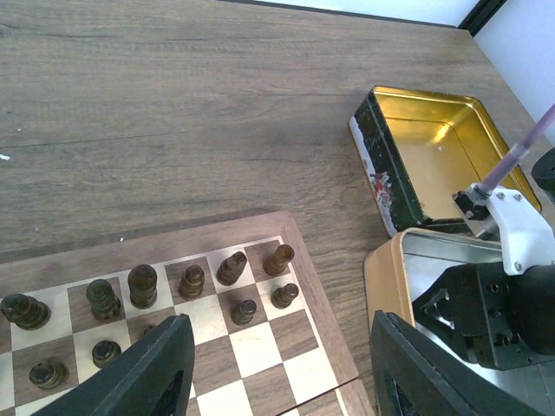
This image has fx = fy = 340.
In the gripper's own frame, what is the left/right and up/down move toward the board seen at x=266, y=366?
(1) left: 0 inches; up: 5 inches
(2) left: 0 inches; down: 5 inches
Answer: 2
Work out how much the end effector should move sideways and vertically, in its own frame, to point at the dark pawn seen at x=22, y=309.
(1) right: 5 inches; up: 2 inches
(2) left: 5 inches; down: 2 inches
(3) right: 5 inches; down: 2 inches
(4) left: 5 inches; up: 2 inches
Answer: 2
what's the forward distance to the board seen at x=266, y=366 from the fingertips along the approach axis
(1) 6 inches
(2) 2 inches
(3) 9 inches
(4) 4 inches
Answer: 4
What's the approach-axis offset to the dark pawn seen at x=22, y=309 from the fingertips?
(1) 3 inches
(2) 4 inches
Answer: 1
